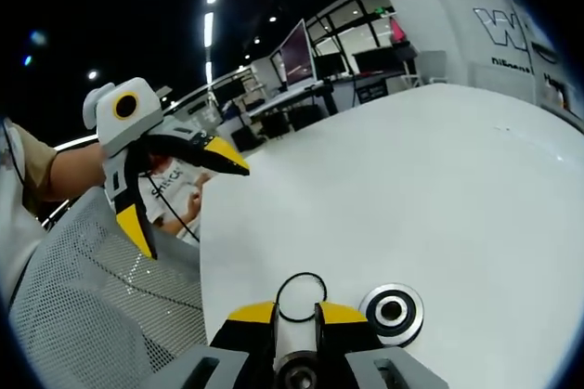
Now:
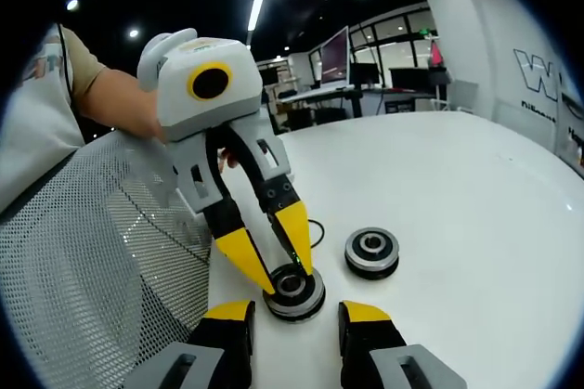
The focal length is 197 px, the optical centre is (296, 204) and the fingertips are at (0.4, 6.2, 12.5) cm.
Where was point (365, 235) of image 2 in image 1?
[381, 300]
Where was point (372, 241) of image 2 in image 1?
[391, 310]
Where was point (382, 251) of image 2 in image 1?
[403, 320]
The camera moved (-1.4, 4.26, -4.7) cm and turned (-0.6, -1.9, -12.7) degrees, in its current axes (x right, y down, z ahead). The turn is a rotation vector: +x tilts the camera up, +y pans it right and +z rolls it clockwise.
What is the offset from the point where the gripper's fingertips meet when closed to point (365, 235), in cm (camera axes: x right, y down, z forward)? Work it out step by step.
Same point in image 1: (381, 300)
Lens distortion: too large to triangulate
Depth by eye ≈ 14.7 cm
Right of the camera ≈ 5.4 cm
Down from the camera ≈ 2.4 cm
Offset = (right, down, depth) - fingertips = (5.4, 2.4, 14.7) - (0.4, 6.2, 12.5) = (5.0, -3.8, 2.2) cm
Is that point where the fingertips would close? no
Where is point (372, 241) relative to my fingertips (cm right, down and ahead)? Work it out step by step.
Same point in image 1: (391, 310)
Lens distortion: too large to triangulate
Depth by eye ≈ 14.2 cm
Right of the camera ≈ 5.8 cm
Down from the camera ≈ 2.9 cm
Offset = (right, down, depth) - fingertips = (5.8, 2.9, 14.2) - (0.4, 6.2, 12.5) = (5.4, -3.3, 1.7) cm
Is that point where the fingertips would close? no
